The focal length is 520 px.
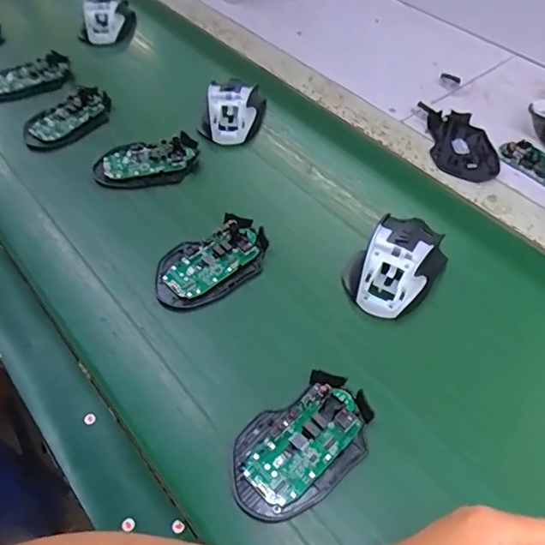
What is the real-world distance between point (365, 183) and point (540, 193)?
18.8cm

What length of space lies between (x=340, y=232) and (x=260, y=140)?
7.10 inches

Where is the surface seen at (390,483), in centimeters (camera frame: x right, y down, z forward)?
(8.5, 15.2, 37.4)

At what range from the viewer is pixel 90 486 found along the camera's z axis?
36.8 centimetres

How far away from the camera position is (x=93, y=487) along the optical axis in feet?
1.205

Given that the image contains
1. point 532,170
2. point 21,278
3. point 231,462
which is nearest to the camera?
point 231,462

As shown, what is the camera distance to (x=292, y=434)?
0.383 meters

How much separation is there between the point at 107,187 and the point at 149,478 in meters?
0.314

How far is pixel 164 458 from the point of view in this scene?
0.397 m

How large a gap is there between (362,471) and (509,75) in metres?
0.591

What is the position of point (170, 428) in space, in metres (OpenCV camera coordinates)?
(-0.081, 0.123, 0.408)

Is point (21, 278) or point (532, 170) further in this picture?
point (532, 170)

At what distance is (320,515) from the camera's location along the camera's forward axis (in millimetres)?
361

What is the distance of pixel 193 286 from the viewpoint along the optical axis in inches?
18.61

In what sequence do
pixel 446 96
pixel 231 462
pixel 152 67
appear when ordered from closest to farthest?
pixel 231 462, pixel 446 96, pixel 152 67

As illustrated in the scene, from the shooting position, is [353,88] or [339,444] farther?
[353,88]

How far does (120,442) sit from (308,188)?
1.025 feet

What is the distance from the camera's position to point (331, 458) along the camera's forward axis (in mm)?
376

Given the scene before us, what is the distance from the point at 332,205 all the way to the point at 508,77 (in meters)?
0.364

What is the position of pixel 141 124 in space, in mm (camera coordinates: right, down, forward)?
(-195, -220, 773)

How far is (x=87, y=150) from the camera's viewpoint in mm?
662

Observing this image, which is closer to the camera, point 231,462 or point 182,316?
point 231,462

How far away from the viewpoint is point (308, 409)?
1.285ft
